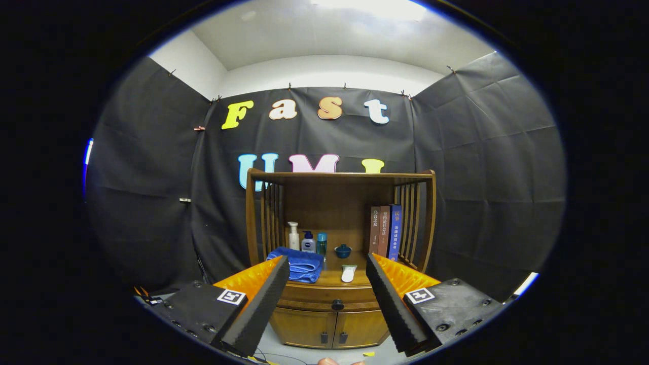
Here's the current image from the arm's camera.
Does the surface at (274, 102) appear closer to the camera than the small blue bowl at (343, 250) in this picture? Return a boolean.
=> false
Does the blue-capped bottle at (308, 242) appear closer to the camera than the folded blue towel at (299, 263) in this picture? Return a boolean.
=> false
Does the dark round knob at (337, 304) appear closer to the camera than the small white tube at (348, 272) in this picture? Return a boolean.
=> true
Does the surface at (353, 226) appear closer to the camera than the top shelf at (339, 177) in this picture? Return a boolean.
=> false
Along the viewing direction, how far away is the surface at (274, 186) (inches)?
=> about 25.5 in
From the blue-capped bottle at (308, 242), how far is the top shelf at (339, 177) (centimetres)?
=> about 36.0 cm
